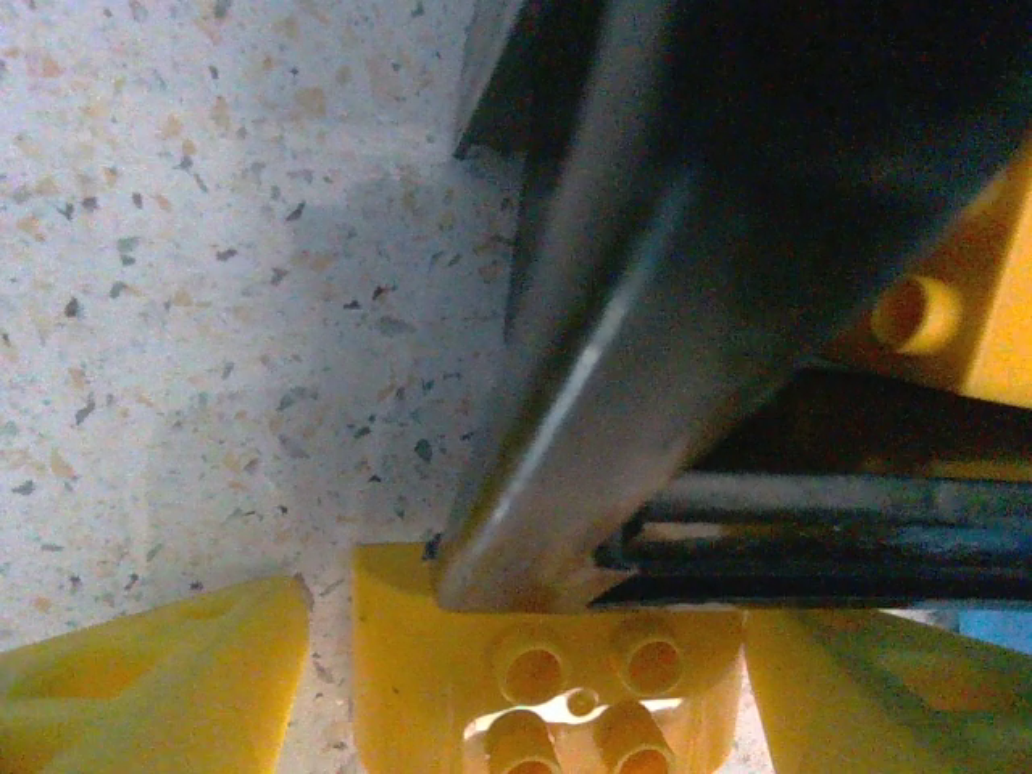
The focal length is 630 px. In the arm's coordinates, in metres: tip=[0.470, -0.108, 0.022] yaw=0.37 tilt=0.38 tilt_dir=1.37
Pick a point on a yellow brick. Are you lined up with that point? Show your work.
Yellow brick: at (549, 669)
Where the gripper would land: (524, 616)
Error right in the image ≈ 0.002 m
Error up in the image ≈ -0.003 m
Image right, in the arm's axes = (cos(yaw), sin(yaw)) = (cos(0.37), sin(0.37)) = (0.932, 0.362)
Image up, in the arm's axes = (-sin(yaw), cos(yaw)) = (-0.362, 0.932)
Move = error right × image right + error up × image up = 0.002 × (0.932, 0.362) + (-0.003) × (-0.362, 0.932) = (0.003, -0.002) m
New position = tip + move = (0.470, -0.108) + (0.003, -0.002) = (0.473, -0.110) m
Distance to move = √(0.003² + (-0.002)²) = 0.004 m
Lined up (within 0.02 m)? 0.004 < 0.02, so yes
